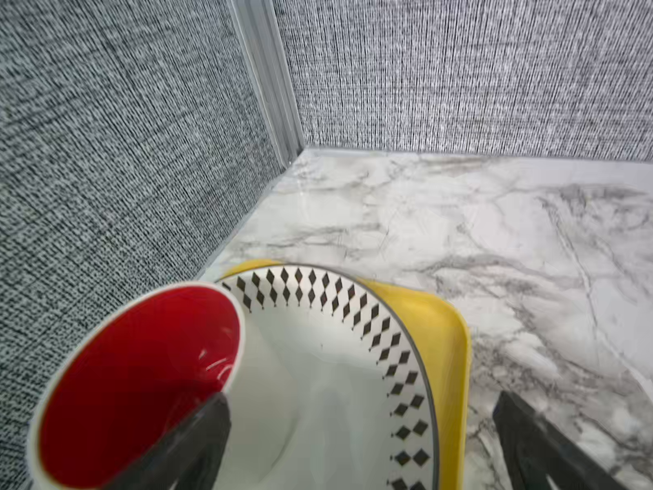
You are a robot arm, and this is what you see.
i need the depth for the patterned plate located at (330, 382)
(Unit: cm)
17.8 centimeters

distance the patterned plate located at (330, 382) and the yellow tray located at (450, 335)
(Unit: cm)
8.9 centimeters

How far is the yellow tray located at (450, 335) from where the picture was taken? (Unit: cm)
18.7 centimeters

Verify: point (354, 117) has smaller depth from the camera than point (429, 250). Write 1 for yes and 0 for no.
0

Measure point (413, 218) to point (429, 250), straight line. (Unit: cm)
4.6 centimeters

